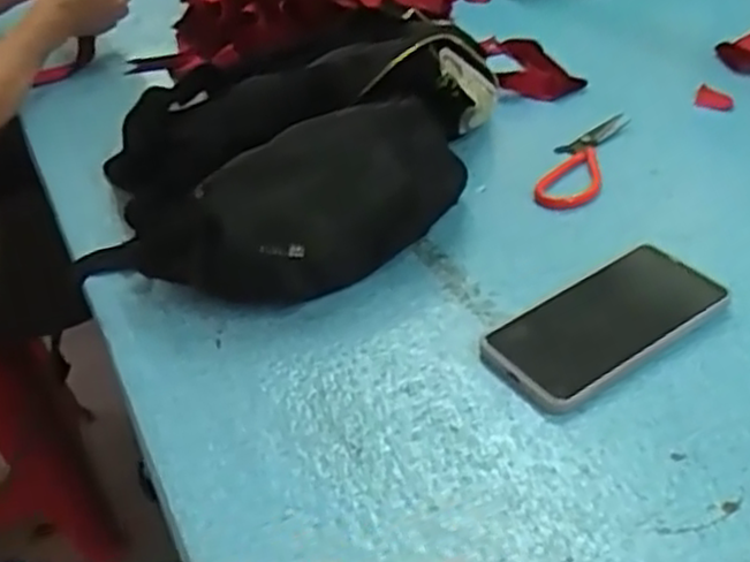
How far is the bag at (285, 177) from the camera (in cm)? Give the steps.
Opposite edges: (73, 270), (462, 161)
Physical size parallel to the image plane ≈ 33.6 cm
Size in the image = √((462 − 73)² + (270 − 161)²) = 404 px
Focal length ≈ 830 px
Depth = focal length × physical size ÷ size in the image = 830 × 33.6 ÷ 404 = 69.0 cm
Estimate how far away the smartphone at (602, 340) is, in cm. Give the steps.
Opposite edges: (513, 386), (706, 276)
Physical size parallel to the image plane ≈ 14.9 cm
Size in the image = √((706 − 513)² + (386 − 276)²) = 222 px
Depth = focal length × physical size ÷ size in the image = 830 × 14.9 ÷ 222 = 55.7 cm
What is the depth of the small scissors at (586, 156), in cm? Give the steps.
Opposite edges: (617, 113), (564, 210)
Physical size parallel to the image plane ≈ 9.7 cm
Size in the image = √((617 − 564)² + (210 − 113)²) = 111 px
Depth = focal length × physical size ÷ size in the image = 830 × 9.7 ÷ 111 = 72.5 cm
